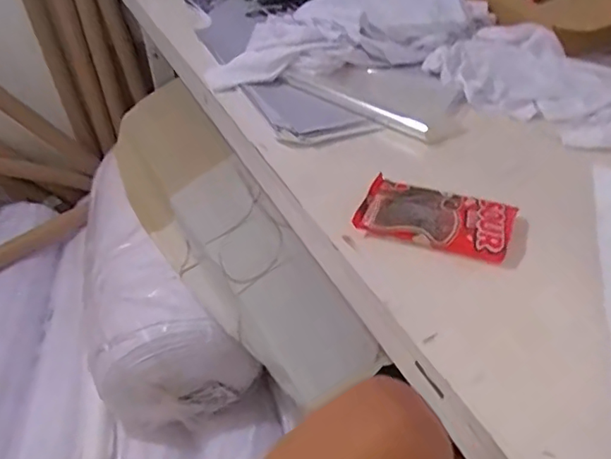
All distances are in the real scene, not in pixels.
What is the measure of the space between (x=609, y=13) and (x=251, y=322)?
84.3 centimetres

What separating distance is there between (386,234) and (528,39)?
1.870 ft

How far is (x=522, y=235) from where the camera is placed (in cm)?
68.0

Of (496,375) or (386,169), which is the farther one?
(386,169)

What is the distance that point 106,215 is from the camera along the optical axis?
4.994ft

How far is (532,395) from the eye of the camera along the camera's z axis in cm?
49.0

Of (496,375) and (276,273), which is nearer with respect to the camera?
(496,375)

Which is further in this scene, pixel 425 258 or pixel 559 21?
pixel 559 21

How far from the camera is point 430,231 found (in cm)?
67.1

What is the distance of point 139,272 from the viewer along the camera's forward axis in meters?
1.306

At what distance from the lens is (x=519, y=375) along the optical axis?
0.511m

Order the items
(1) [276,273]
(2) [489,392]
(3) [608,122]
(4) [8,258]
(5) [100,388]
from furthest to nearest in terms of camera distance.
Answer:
(4) [8,258], (5) [100,388], (1) [276,273], (3) [608,122], (2) [489,392]

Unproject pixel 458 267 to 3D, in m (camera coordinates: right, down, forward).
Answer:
(0.171, 0.043, 0.630)

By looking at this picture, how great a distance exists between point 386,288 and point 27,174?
6.121 ft

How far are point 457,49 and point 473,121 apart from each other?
0.192 m

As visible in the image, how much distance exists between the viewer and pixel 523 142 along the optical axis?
85.5 cm

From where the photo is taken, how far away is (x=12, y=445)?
1334 mm

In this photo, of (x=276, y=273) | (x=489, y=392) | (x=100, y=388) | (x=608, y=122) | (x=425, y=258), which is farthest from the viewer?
(x=100, y=388)

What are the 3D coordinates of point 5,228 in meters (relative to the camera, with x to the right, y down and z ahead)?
(-1.100, -0.004, 2.070)

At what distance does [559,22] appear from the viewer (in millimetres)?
1022

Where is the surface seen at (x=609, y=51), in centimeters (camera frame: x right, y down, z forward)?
(54.1, -31.7, 100.3)

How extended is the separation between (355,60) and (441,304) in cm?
56.6

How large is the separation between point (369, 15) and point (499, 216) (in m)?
0.534
